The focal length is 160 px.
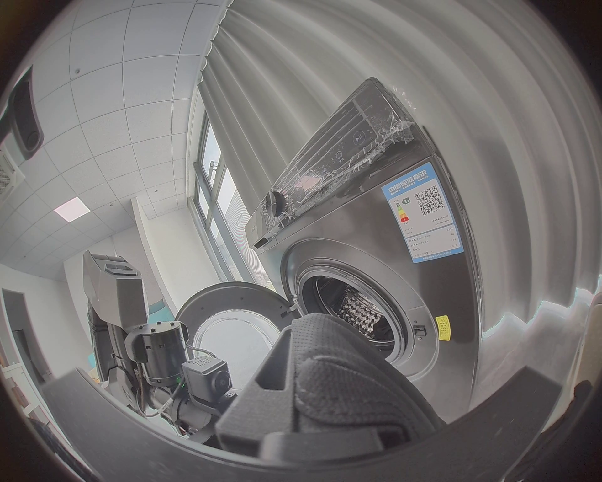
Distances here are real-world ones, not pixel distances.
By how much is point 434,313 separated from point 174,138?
3.130 meters

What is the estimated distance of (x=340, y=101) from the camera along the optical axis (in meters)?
0.527

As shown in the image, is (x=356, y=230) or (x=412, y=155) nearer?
(x=412, y=155)

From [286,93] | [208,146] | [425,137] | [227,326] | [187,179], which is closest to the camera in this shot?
[425,137]

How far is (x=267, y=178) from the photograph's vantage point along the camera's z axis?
1009 millimetres

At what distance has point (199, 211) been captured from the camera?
3.507m

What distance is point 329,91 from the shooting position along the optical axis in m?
0.531

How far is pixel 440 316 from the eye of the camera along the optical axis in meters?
0.178

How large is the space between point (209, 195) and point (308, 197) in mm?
2984

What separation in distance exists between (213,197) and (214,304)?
2.653 metres

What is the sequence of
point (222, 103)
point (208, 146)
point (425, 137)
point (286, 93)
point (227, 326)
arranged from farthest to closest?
point (208, 146)
point (222, 103)
point (286, 93)
point (227, 326)
point (425, 137)

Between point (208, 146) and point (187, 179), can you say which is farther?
point (187, 179)

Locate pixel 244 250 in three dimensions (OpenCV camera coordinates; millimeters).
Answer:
(-958, 153, 2642)

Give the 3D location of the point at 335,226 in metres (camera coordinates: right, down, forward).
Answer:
(0.056, -0.025, 0.269)

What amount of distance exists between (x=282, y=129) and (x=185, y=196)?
11.991 feet

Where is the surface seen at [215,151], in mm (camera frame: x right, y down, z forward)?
(-1225, -1276, 1986)

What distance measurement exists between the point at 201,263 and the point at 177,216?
4.300 ft

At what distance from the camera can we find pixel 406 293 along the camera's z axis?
0.220 m

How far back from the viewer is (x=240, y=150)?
1082 mm

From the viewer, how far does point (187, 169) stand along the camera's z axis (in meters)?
2.579

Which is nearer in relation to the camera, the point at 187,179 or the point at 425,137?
the point at 425,137

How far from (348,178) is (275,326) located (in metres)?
0.478

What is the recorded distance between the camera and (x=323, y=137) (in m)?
0.218
